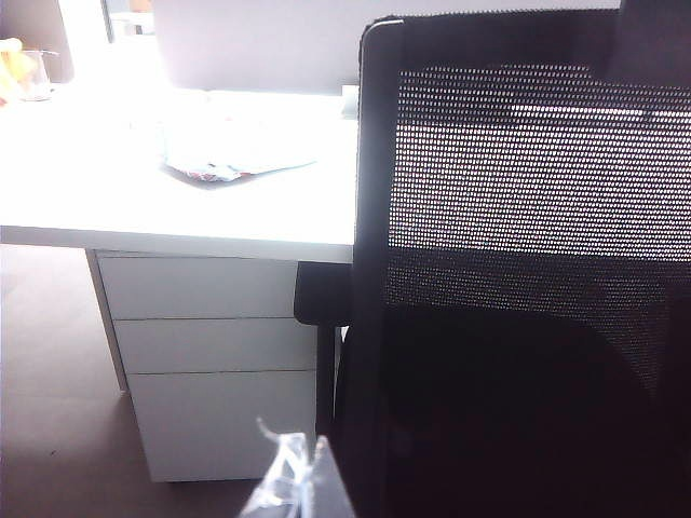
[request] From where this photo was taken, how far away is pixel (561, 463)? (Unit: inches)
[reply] 23 in.
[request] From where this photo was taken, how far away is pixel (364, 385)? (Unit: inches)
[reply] 22 in.
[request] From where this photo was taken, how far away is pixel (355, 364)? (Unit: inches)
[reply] 21 in.
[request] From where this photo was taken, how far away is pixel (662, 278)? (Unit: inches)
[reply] 19 in.
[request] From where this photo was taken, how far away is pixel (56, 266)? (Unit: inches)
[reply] 76 in.
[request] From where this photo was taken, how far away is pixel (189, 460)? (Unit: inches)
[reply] 41 in.
